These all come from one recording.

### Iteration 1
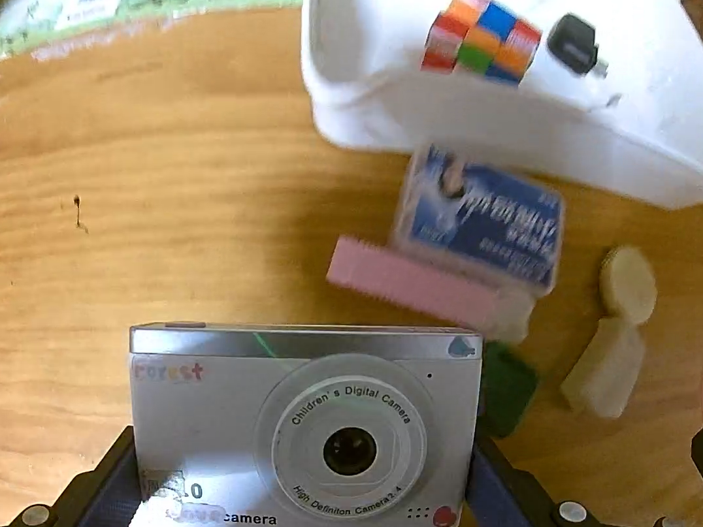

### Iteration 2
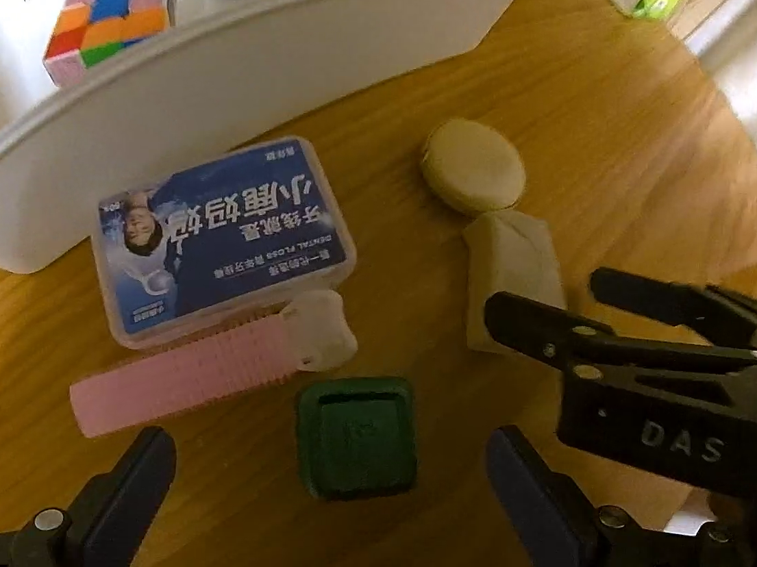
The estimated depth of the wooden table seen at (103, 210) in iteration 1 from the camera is 0.21 metres.
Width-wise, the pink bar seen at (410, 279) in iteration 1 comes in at 0.02 metres.
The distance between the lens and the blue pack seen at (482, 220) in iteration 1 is 0.17 metres.
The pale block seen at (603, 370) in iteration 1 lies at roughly 0.18 metres from the camera.
